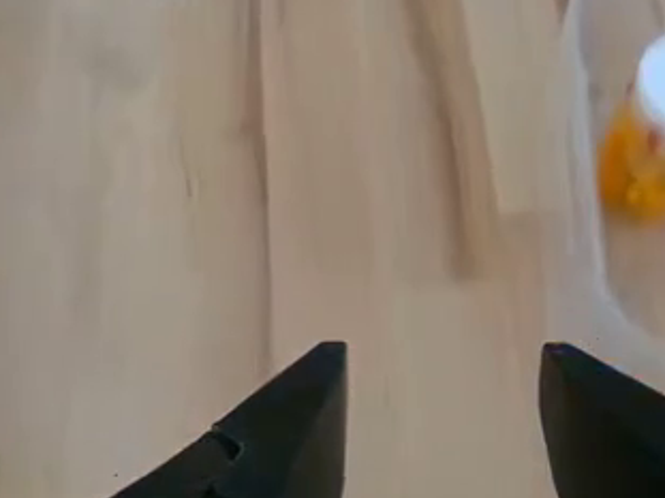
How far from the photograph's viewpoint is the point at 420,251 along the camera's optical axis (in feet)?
0.90

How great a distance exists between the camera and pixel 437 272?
0.891ft

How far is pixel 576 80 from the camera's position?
302mm

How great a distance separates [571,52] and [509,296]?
121mm

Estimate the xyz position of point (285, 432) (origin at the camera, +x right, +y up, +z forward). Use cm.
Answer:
(-0.5, -1.9, 7.4)

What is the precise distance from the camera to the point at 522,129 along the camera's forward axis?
0.29 m

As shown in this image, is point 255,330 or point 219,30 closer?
point 255,330

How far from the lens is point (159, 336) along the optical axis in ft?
0.88

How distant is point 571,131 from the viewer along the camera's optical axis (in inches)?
11.51

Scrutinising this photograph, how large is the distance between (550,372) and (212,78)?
0.24m

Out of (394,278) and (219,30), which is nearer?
(394,278)

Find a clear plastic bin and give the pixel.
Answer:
(589, 182)

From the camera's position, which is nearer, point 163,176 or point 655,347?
point 655,347

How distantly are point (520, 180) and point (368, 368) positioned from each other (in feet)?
0.33

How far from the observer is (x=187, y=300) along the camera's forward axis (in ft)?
0.89

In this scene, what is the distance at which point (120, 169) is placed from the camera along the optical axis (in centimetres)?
29.3

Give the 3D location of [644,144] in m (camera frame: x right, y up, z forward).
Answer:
(0.105, 0.035, 0.226)

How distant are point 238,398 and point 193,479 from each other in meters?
0.20
